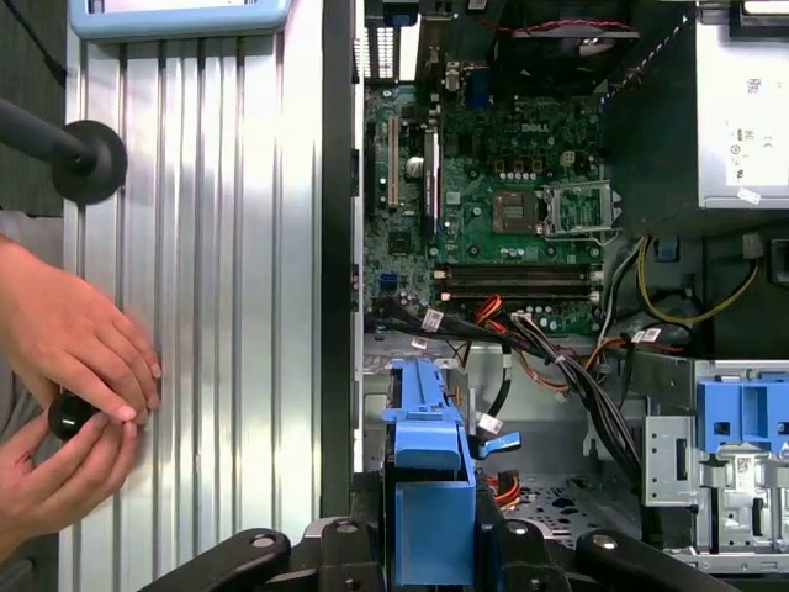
- What's the grasp width for the small black knob (inches)?
- 1.5 inches or so.
- Work out how far the small black knob is from the camera's viewpoint. I need it in inches.
- Roughly 17.0 inches.
